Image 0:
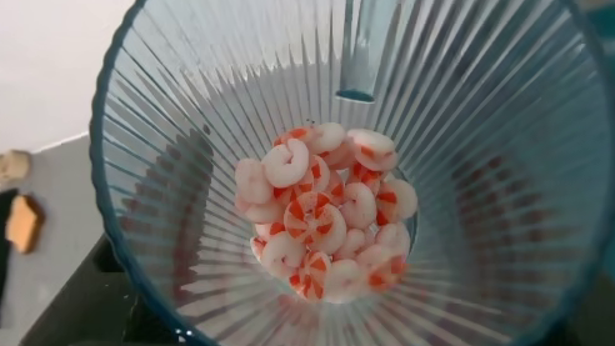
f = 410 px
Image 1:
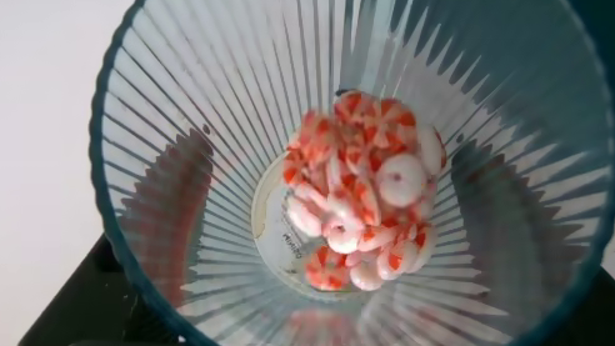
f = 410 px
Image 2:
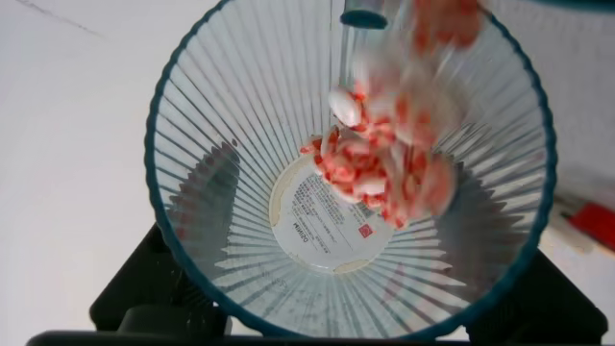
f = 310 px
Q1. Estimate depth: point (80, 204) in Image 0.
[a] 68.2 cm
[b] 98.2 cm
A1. [a]

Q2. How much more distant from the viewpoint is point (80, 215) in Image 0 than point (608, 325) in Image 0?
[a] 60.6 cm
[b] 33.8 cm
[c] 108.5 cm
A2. [a]

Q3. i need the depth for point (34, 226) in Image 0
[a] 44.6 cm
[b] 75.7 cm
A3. [b]

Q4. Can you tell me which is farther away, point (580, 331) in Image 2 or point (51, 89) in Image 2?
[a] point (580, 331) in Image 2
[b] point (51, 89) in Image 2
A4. [b]

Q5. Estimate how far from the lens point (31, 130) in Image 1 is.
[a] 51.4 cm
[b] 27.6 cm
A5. [b]

